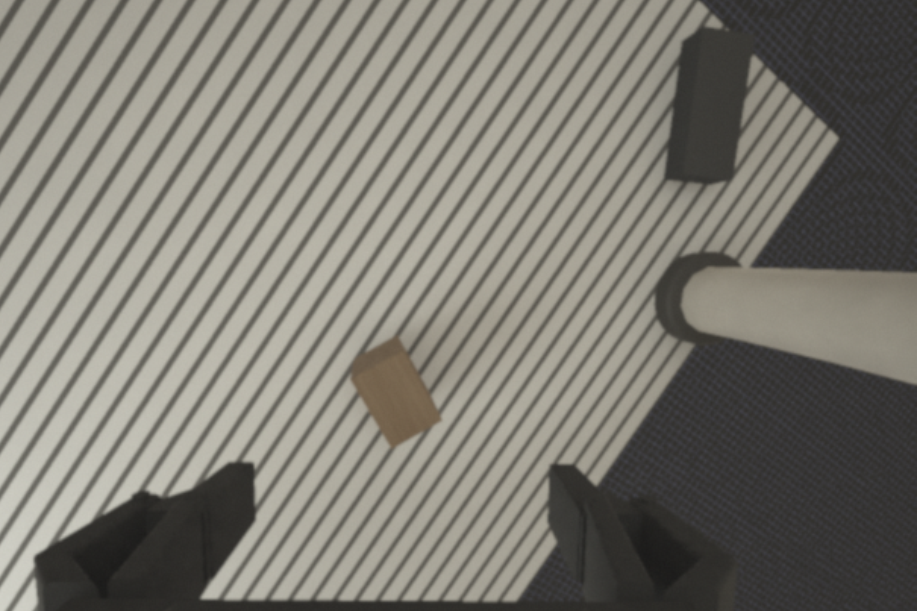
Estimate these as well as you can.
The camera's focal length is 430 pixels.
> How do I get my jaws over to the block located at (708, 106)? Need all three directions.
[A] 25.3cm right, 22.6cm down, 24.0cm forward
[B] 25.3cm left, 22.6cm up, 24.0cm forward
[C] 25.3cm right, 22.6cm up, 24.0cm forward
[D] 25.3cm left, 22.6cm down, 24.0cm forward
[C]
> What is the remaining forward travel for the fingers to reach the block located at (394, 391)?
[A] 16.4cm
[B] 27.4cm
[A]
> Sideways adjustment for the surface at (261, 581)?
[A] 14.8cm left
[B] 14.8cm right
[A]
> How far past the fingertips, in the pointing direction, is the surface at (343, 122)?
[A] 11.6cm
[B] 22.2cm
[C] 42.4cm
[B]
